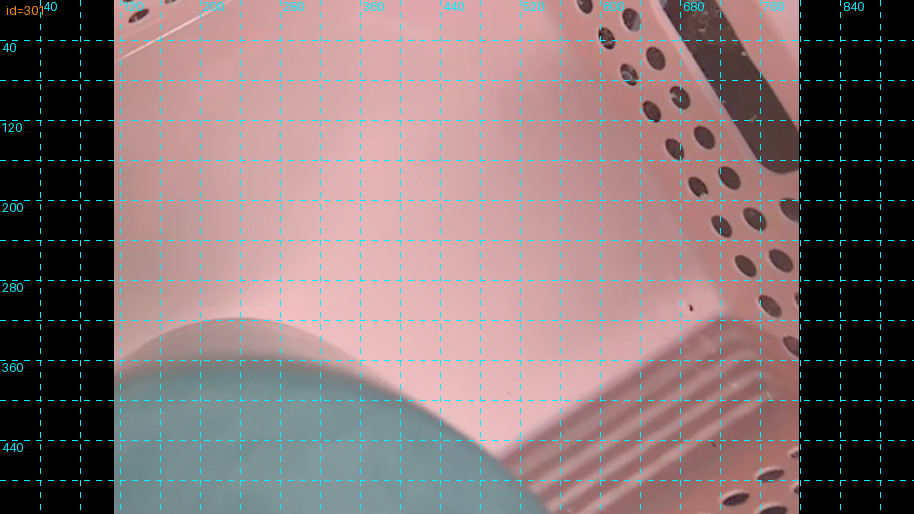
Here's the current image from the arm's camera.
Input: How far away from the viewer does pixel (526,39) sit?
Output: 30.1 cm
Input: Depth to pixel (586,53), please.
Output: 30.1 cm
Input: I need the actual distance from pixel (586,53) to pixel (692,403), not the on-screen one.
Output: 12.9 cm
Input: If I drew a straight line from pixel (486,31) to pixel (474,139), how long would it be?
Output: 4.2 cm
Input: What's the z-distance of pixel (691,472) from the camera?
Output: 30.5 cm
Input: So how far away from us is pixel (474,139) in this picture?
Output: 29.0 cm
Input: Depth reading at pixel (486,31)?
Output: 29.5 cm
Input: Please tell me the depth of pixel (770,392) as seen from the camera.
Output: 31.9 cm
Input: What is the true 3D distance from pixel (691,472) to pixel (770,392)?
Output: 4.2 cm
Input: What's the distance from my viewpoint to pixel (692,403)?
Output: 30.9 cm
